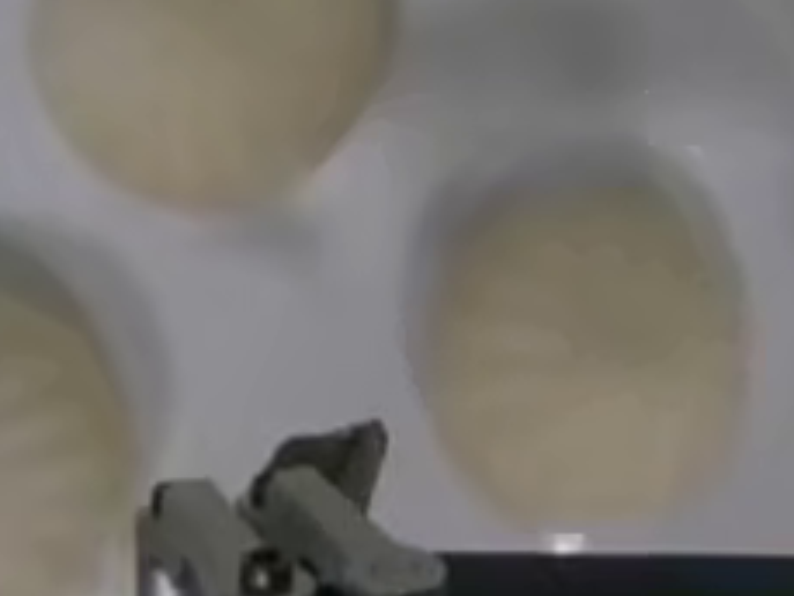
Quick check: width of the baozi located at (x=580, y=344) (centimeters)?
8.2 cm
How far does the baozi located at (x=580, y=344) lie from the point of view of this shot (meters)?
0.289 m
